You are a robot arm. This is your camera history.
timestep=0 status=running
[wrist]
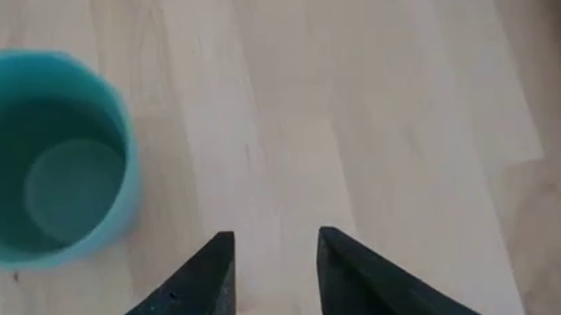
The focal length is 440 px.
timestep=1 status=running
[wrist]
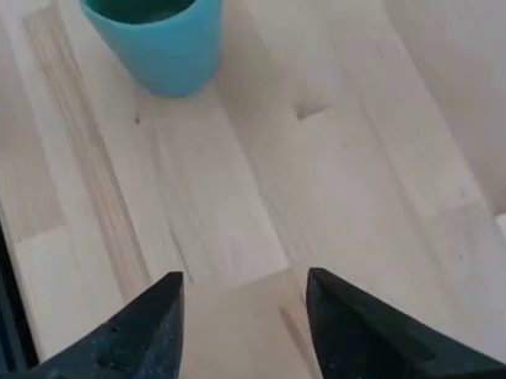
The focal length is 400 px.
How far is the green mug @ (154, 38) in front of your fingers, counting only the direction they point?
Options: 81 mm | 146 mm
146 mm
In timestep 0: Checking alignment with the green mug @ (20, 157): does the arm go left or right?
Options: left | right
left
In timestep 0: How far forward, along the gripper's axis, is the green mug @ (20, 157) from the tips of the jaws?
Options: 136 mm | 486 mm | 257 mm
136 mm
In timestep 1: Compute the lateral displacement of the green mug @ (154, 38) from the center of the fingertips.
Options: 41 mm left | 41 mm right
41 mm left
